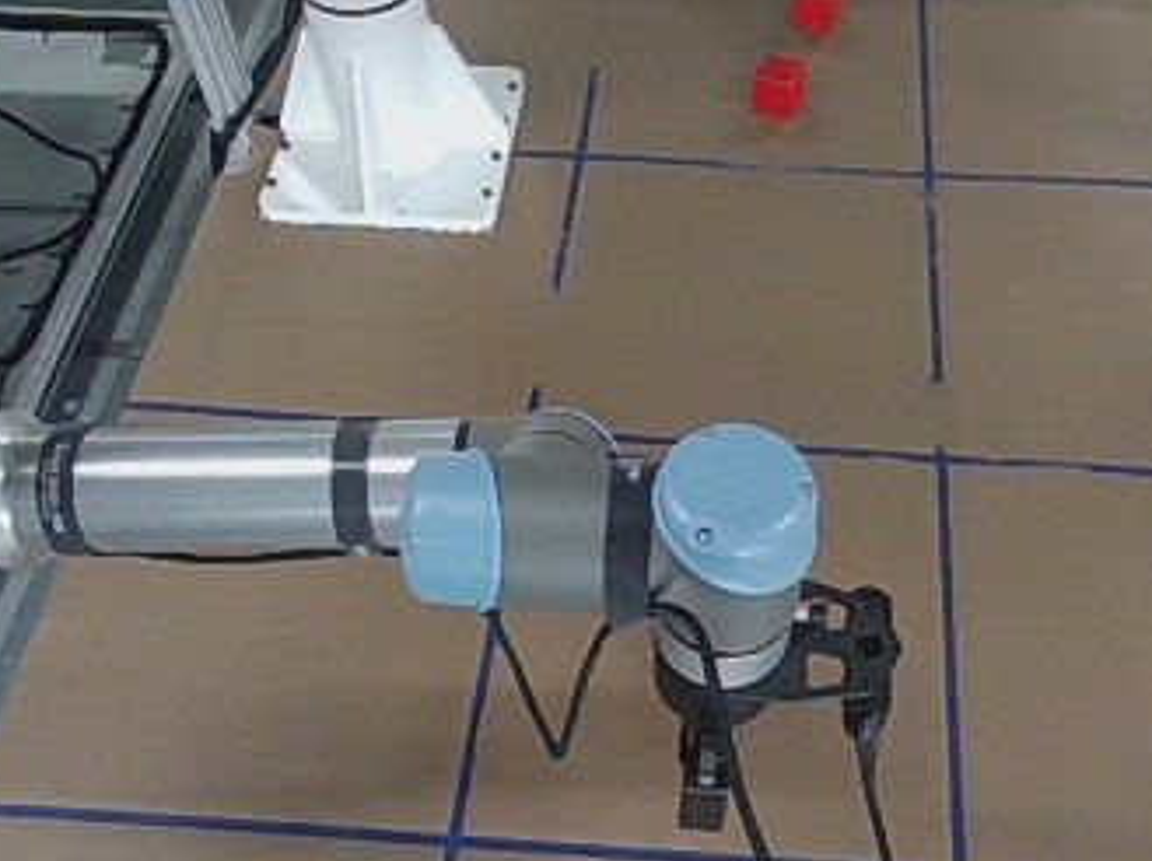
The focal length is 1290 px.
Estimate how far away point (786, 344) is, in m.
1.318
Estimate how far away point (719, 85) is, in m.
1.559
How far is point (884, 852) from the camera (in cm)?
101.9
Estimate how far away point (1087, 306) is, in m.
1.352
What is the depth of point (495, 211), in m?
1.422
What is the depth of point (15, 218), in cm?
245.3
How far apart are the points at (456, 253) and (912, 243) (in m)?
0.493
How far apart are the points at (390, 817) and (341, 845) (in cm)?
4.2
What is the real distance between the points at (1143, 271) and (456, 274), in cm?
73.6
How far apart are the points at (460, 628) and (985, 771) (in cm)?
46.3
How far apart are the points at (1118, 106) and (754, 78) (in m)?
0.435
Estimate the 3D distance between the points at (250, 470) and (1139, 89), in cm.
123.7
